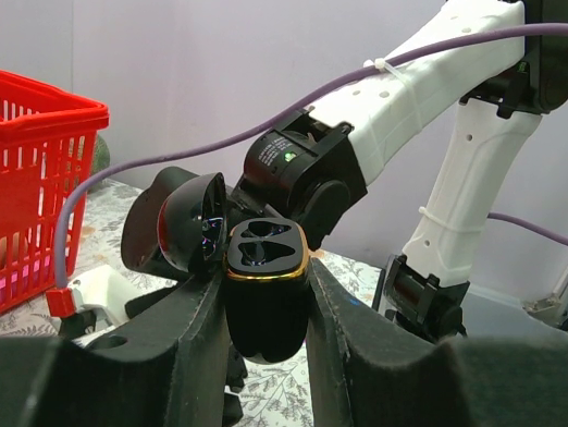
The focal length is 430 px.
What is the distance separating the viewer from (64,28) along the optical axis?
84.7cm

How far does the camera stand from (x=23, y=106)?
0.55m

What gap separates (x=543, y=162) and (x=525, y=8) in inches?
17.32

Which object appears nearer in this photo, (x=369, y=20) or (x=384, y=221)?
(x=369, y=20)

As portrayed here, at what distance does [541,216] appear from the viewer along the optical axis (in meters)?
0.72

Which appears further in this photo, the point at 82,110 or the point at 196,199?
the point at 82,110

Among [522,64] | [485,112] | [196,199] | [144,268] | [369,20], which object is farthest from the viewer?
[369,20]

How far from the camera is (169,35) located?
0.81 metres

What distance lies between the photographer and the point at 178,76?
32.64 inches

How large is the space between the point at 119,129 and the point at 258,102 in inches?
13.01

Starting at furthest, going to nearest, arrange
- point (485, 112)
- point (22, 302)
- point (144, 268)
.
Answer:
point (22, 302) > point (485, 112) > point (144, 268)

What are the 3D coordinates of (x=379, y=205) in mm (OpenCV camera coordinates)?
(176, -15, 796)

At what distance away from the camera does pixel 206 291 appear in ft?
0.35

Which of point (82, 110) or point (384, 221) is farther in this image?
point (384, 221)

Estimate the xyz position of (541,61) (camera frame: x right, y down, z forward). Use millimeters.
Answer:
(210, -124, 350)

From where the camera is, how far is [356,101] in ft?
1.03

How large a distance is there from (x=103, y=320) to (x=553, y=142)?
696 mm

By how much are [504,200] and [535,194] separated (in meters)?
0.05

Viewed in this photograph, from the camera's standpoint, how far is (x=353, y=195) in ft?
1.03

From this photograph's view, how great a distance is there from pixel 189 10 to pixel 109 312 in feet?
2.15

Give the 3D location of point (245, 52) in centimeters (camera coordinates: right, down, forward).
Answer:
(-7.1, -29.2, 77.4)

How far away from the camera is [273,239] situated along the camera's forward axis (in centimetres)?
13.0

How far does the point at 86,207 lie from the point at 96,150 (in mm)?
109
